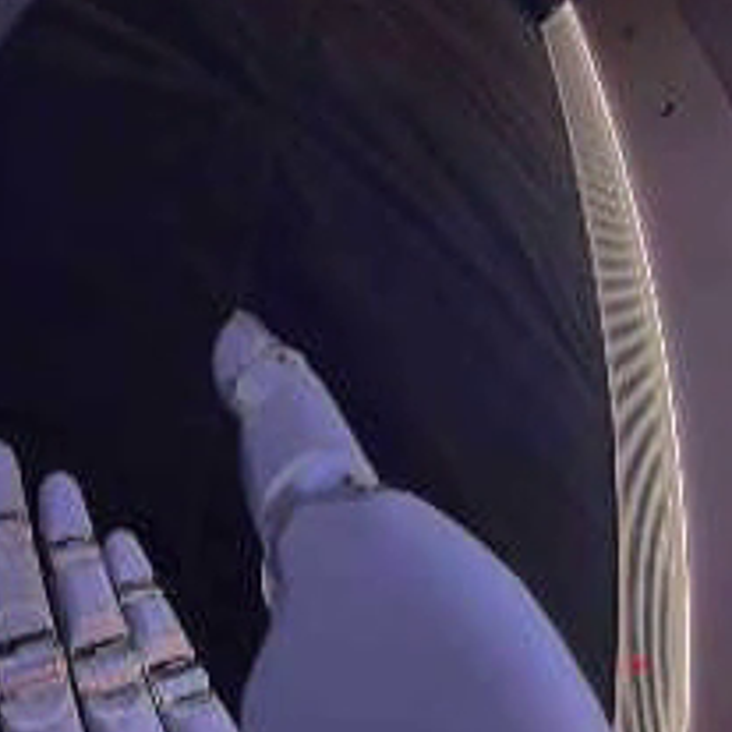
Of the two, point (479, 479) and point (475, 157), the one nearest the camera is point (479, 479).
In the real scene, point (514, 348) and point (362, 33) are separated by 0.83 m, point to point.
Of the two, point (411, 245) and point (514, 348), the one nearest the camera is point (411, 245).
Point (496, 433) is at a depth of 1.17 m.
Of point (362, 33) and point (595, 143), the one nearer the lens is point (362, 33).
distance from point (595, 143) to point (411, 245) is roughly 1.43 m
